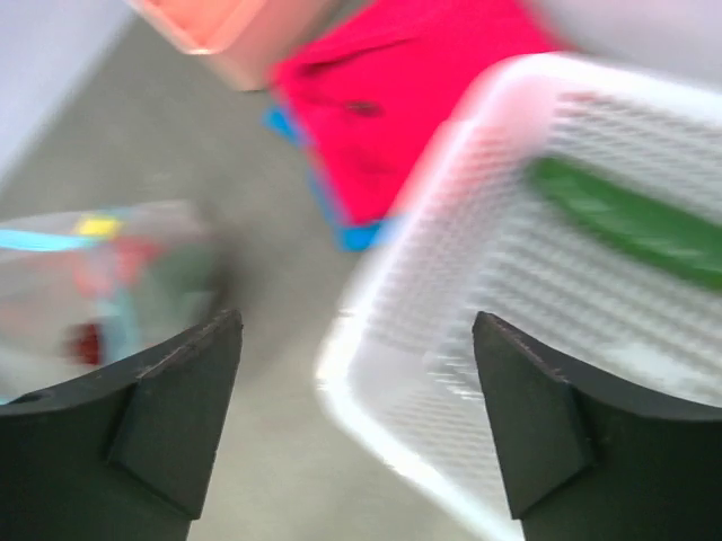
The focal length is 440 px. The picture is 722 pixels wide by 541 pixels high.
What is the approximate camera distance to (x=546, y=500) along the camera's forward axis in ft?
0.302

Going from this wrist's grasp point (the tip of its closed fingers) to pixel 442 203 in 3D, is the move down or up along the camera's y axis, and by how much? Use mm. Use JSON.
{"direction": "up", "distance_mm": 61}

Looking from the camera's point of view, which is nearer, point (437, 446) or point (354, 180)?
point (437, 446)

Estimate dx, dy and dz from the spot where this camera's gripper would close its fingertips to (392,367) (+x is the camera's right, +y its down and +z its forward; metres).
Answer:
(0.023, 0.051, 0.163)

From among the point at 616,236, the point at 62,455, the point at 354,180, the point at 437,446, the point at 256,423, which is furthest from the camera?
the point at 256,423

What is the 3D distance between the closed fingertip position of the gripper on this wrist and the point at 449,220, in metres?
0.166

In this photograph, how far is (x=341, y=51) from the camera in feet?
1.353

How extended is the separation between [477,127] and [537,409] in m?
0.224

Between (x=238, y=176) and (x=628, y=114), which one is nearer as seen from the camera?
(x=628, y=114)

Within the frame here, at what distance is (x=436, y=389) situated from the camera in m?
0.346

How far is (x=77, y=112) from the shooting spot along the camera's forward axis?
60.4cm

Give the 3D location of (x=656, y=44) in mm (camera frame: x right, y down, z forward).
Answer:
(217, -167, 324)

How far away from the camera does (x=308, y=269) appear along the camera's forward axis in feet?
1.378

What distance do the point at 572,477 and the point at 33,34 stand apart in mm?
813

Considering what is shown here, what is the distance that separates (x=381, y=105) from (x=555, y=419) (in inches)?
13.10

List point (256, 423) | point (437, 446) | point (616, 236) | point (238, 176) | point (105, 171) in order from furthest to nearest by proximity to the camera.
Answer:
point (105, 171) → point (238, 176) → point (256, 423) → point (616, 236) → point (437, 446)

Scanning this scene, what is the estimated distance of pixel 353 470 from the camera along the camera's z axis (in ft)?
1.198

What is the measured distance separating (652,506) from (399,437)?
0.217 m

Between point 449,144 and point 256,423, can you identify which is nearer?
point 449,144

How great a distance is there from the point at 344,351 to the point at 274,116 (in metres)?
0.279

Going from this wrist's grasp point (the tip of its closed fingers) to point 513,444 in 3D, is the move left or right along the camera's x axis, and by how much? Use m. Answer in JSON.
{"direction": "right", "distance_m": 0.041}

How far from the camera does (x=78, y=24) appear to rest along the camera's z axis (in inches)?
24.98

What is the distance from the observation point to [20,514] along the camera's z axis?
0.197 feet

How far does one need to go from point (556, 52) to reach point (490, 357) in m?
0.319

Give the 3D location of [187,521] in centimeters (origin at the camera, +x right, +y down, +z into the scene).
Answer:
(-4.3, 6.2, 10.8)

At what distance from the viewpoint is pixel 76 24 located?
0.633 metres

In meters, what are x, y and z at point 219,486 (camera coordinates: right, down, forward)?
(-0.133, 0.201, 0.407)
